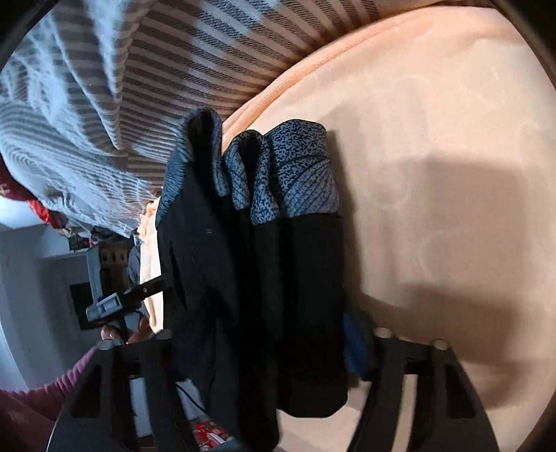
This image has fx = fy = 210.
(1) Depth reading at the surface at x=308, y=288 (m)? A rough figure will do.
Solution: About 0.09 m
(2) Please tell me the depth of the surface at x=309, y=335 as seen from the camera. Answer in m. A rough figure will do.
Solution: About 0.09 m
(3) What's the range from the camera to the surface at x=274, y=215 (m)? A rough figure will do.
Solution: About 0.09 m
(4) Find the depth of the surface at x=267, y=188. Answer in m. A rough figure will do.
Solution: About 0.09 m
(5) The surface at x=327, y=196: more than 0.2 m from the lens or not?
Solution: No
